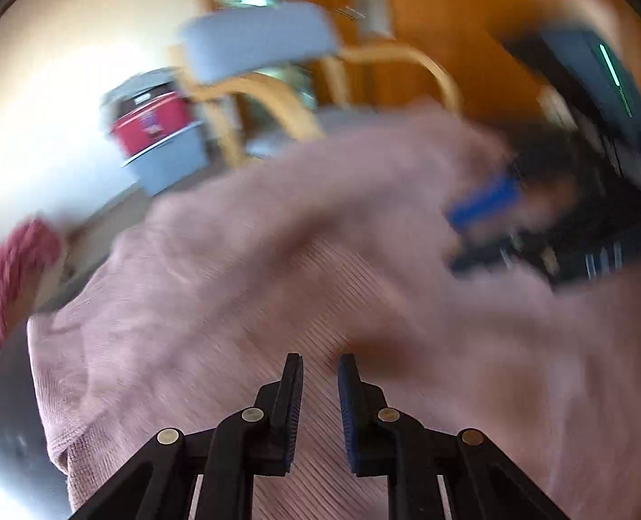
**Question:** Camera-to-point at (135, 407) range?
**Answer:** 0.13 metres.

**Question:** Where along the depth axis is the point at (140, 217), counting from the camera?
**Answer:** 1.50 metres.

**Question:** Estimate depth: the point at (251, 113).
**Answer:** 2.12 metres.

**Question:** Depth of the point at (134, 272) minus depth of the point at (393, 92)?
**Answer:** -1.13 metres.

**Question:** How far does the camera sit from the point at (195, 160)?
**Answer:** 1.71 metres.

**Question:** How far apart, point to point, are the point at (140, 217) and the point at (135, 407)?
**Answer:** 1.76 metres.

